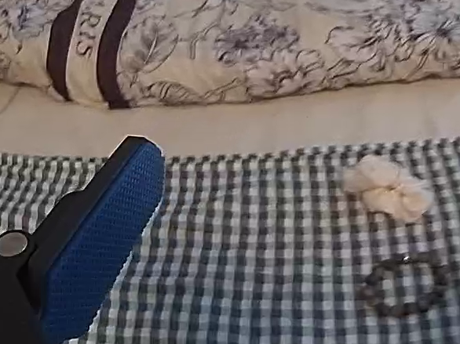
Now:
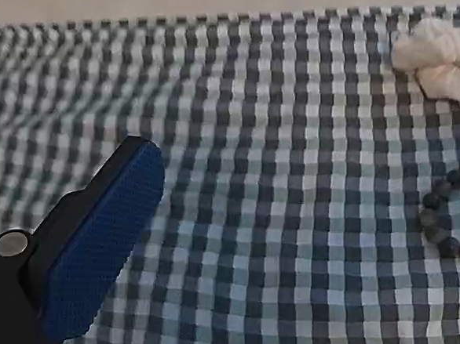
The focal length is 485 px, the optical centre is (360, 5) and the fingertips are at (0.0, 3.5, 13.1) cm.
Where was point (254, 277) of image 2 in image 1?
[252, 330]
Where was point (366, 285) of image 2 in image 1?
[326, 333]
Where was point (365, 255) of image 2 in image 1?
[326, 314]
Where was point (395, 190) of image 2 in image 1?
[346, 273]
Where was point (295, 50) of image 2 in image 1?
[275, 180]
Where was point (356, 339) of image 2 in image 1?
out of view
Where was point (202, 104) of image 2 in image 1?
[211, 220]
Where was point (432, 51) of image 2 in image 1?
[369, 180]
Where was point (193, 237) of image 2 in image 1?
[211, 306]
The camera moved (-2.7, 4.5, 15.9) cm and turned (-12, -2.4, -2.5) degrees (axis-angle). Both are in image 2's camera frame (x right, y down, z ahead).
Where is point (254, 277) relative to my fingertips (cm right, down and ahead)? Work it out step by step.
Match in image 1: (252, 330)
Lens distortion: too large to triangulate
Depth by eye ~ 24.5 cm
Right of the camera ~ -6.2 cm
Down from the camera ~ 15.8 cm
From the fingertips = (right, down, depth) - fingertips = (-6.2, 15.8, 24.5) - (0.0, 3.5, 13.1) = (-6.2, 12.3, 11.4) cm
If I closed now, would that point be between the fingertips? no
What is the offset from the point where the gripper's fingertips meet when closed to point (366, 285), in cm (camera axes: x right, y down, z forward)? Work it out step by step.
Match in image 1: (326, 333)
Lens distortion: too large to triangulate
Depth by eye ~ 24.3 cm
Right of the camera ~ 0.3 cm
Down from the camera ~ 16.0 cm
From the fingertips = (right, down, depth) - fingertips = (0.3, 16.0, 24.3) - (0.0, 3.5, 13.1) = (0.3, 12.5, 11.2) cm
If I closed now, would that point be between the fingertips? no
